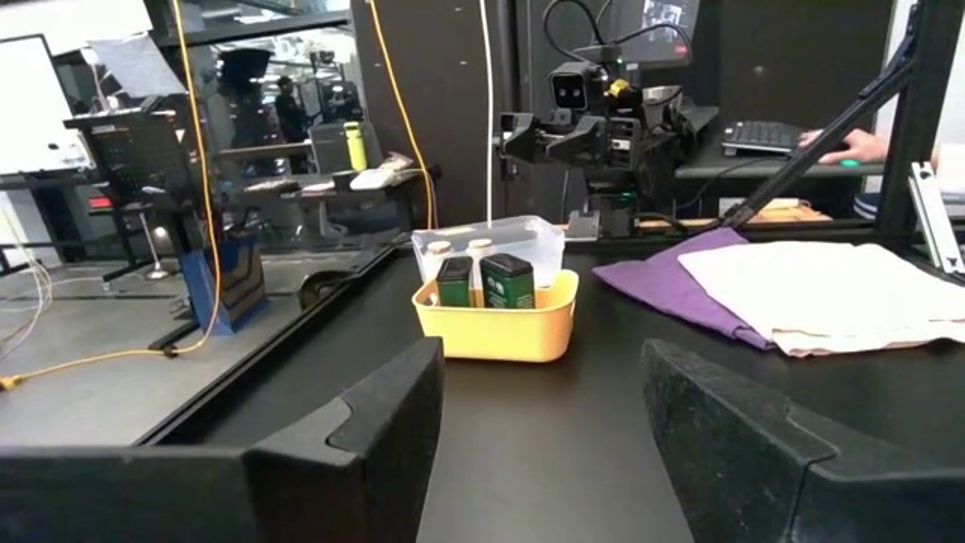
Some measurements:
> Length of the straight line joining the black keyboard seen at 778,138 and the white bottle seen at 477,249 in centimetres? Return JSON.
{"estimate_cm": 88.6}
